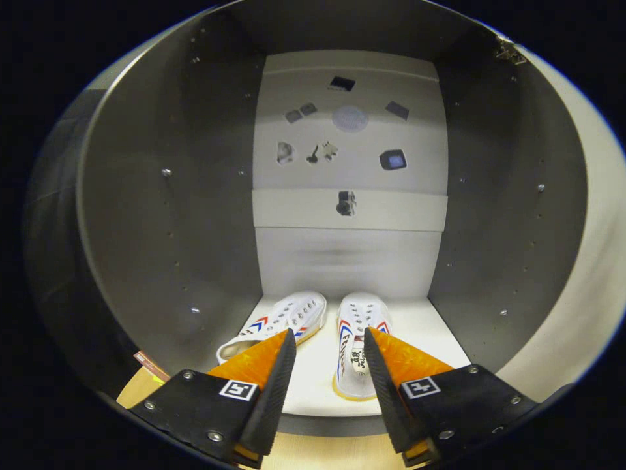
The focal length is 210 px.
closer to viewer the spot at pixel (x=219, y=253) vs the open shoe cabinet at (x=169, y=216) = the open shoe cabinet at (x=169, y=216)
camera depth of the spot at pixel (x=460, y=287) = 25 cm
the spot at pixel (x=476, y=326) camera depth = 19 cm
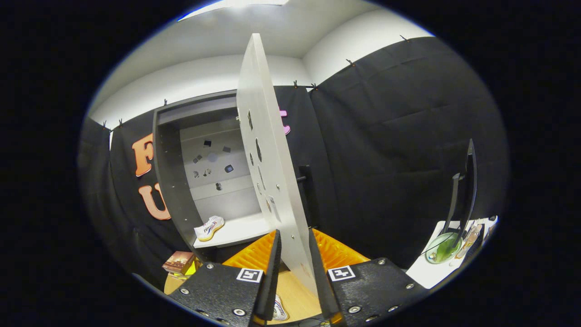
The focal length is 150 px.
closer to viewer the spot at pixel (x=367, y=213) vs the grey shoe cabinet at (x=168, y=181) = the grey shoe cabinet at (x=168, y=181)
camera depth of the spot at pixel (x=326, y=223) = 118 cm
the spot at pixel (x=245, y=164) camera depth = 73 cm
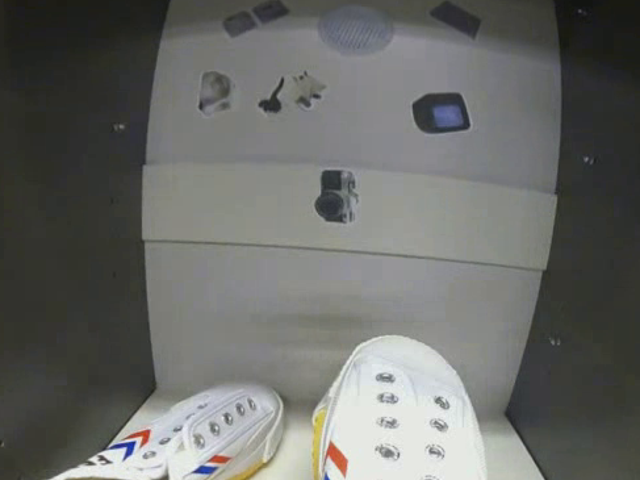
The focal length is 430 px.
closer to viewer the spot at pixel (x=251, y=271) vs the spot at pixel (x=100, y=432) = the spot at pixel (x=100, y=432)
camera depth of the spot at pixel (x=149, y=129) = 33 cm
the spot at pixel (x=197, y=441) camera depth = 20 cm
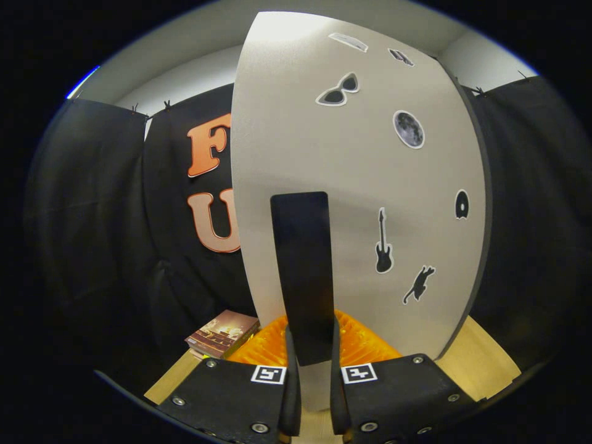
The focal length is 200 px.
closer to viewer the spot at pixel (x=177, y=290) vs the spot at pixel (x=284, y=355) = the spot at pixel (x=284, y=355)
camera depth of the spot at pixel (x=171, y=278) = 82 cm
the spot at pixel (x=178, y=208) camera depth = 83 cm
